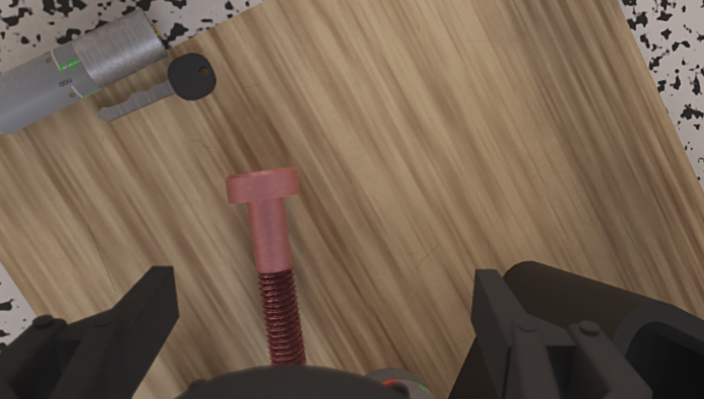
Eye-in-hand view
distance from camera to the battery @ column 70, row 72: 0.201 m
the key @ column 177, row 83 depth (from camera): 0.225 m
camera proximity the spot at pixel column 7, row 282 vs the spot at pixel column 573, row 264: the spot at pixel column 7, row 282
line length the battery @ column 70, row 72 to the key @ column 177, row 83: 0.041 m
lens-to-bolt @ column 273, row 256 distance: 0.218 m
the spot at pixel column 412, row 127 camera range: 0.251 m
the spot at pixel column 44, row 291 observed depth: 0.222 m
